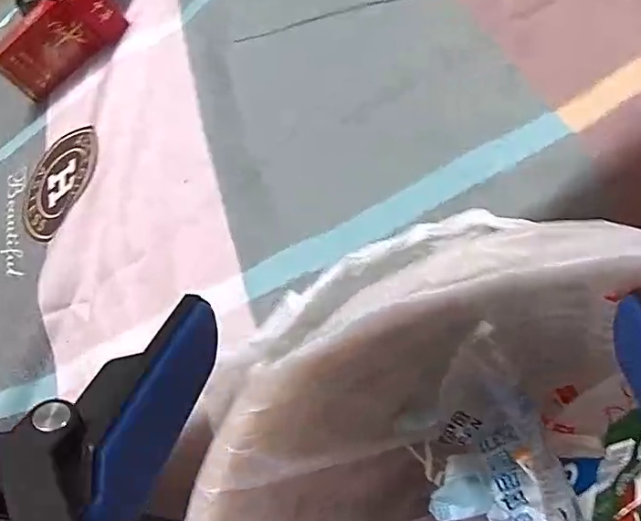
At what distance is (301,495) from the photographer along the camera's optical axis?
0.24 m

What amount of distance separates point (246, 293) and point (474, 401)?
0.11 metres

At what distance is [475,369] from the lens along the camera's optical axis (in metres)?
0.24

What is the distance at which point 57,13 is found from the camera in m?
0.34

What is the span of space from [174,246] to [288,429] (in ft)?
0.36

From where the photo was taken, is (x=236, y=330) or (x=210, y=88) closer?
(x=236, y=330)

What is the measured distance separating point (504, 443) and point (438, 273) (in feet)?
0.36

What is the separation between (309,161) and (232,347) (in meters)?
0.09

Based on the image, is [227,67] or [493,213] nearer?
[493,213]

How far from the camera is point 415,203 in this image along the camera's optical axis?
230 mm

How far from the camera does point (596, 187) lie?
20.5 centimetres

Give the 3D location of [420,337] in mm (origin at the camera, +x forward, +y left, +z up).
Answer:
(216, -38, -30)

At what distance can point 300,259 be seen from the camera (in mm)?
243

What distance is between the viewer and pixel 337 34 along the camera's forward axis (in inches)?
11.12

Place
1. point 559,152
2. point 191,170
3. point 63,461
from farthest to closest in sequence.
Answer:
1. point 191,170
2. point 559,152
3. point 63,461

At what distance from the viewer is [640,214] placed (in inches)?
8.45

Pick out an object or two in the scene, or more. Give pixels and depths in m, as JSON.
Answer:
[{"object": "red box", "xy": [58, 36], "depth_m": 0.358}]

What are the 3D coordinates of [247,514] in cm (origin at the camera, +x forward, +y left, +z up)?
(21.8, 3.4, -10.7)
